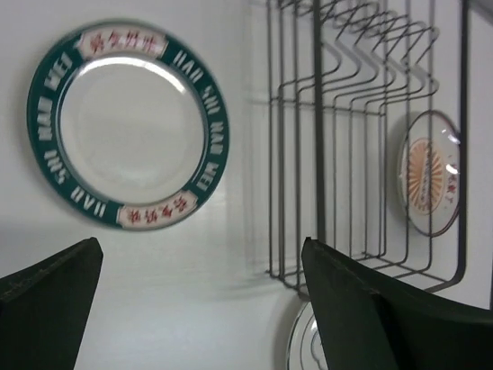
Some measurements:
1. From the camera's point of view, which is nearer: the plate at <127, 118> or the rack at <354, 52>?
the plate
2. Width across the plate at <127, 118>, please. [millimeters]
180 mm
